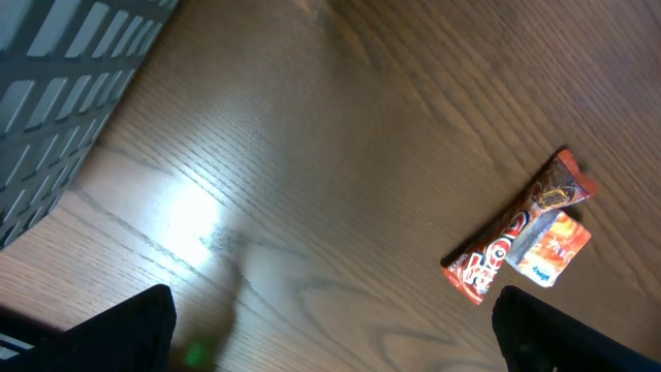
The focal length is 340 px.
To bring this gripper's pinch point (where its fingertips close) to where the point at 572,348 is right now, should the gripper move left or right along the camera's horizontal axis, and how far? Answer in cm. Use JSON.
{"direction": "right", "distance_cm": 4.7}

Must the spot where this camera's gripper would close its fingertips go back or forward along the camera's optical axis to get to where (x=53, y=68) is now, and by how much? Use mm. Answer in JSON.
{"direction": "forward", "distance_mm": 49}

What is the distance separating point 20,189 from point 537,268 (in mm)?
425

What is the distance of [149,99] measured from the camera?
277mm

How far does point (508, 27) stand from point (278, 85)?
212mm

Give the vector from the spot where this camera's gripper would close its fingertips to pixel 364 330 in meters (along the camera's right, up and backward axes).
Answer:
(0.036, -0.129, -0.283)

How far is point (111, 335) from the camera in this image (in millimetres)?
71

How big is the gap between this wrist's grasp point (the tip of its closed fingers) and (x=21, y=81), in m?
0.145

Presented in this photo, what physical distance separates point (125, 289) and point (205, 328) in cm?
8.7

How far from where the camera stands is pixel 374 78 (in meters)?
0.296

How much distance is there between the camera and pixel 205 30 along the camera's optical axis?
10.51 inches

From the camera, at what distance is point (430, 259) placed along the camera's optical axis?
361mm

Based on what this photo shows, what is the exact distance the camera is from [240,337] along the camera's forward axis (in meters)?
0.360

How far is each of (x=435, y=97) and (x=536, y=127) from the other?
113 mm

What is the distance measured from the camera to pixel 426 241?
35.3 centimetres

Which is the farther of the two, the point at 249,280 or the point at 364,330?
the point at 364,330

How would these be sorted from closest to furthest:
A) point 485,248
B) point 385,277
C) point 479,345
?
point 485,248 → point 385,277 → point 479,345

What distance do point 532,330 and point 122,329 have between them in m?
0.093

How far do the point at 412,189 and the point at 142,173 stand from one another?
25.1 centimetres

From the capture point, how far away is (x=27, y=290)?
0.313 metres

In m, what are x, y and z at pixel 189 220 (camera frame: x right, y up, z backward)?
(-0.134, -0.032, -0.313)

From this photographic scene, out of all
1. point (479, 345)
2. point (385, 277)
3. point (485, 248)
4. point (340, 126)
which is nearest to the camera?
point (340, 126)

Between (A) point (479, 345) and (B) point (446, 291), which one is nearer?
(B) point (446, 291)

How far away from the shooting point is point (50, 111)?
0.165m

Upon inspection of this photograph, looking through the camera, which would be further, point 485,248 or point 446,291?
point 446,291

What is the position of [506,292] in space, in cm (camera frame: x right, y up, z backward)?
(4.7, -2.8, -8.9)

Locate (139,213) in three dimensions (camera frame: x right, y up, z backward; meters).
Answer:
(-0.176, -0.024, -0.304)
